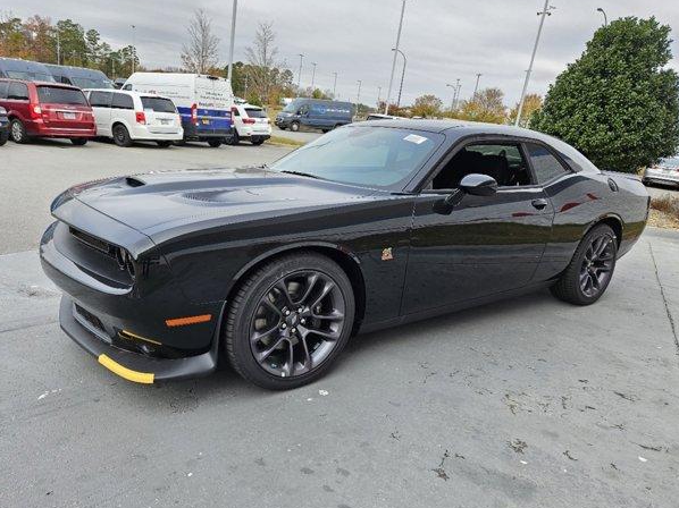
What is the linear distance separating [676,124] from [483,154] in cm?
1128

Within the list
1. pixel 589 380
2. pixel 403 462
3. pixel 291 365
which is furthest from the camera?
pixel 589 380

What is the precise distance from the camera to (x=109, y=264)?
8.36ft

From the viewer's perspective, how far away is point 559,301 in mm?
4898

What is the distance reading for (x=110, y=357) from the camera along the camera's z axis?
2.57m

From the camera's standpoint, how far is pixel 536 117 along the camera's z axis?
503 inches

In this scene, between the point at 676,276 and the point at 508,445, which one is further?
the point at 676,276

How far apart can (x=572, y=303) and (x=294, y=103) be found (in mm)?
30554

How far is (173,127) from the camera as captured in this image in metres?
15.8

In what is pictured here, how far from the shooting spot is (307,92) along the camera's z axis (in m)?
77.7

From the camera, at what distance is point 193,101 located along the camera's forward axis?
57.8 ft

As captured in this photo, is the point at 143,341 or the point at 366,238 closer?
the point at 143,341

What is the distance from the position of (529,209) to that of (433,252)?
1.06 metres

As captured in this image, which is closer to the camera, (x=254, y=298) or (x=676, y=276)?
(x=254, y=298)

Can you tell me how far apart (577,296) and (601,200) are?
85cm

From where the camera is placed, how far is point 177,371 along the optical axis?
2.50 meters

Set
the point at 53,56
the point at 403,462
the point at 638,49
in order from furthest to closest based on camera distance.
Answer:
the point at 53,56, the point at 638,49, the point at 403,462

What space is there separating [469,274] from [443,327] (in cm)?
56

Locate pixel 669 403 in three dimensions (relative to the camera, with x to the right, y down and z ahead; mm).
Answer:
(1962, 888, 3181)

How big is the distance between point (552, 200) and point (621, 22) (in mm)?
9794

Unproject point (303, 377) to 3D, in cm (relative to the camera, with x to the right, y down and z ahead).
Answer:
(-19, 67, 290)

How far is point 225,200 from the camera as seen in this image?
9.11 ft

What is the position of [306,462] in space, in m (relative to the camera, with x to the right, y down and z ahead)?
(-0.14, 0.90, 2.29)
